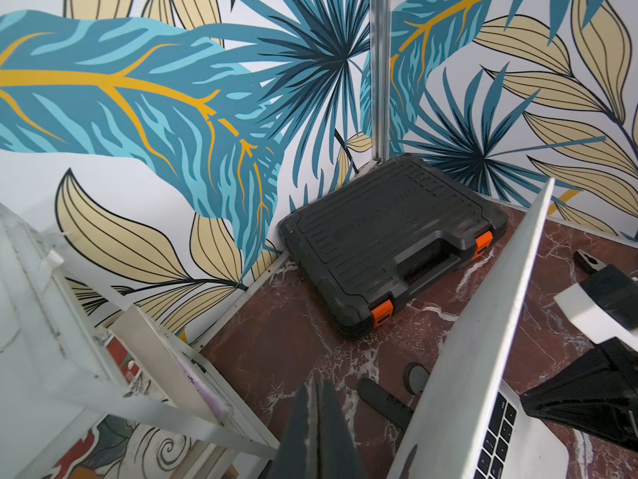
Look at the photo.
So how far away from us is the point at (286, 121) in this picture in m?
0.515 m

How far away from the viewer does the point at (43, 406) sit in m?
0.121 m

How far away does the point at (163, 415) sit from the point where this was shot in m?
0.154 m

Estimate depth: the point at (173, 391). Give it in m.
0.252 m

